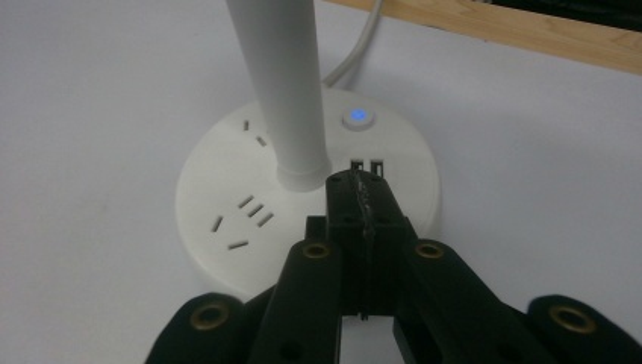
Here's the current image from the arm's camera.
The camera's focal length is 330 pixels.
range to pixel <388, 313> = 8 cm
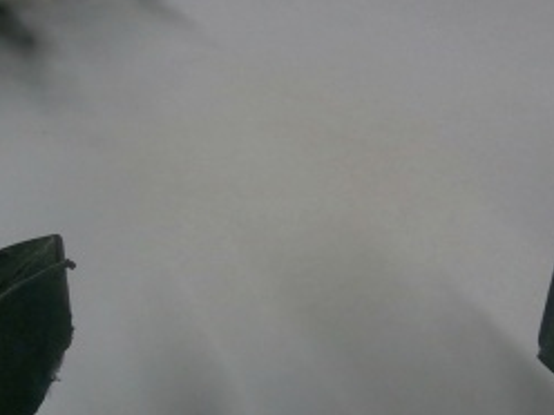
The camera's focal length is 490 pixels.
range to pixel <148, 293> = 18 cm
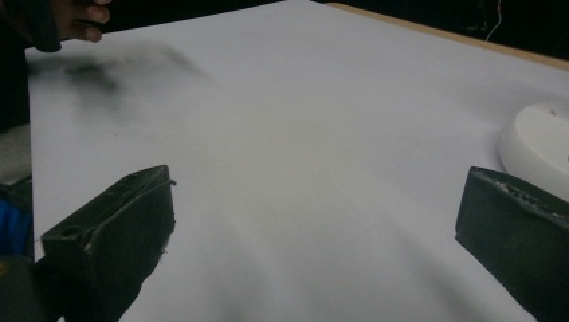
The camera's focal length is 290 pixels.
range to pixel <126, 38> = 45 cm
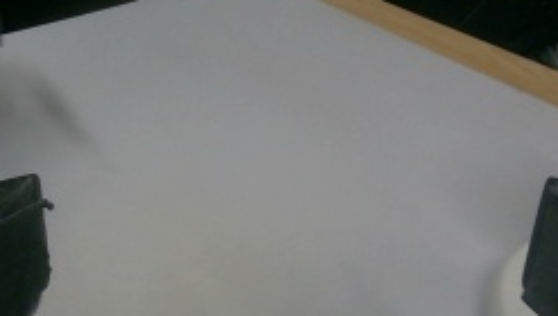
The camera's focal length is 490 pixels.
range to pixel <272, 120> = 40 cm
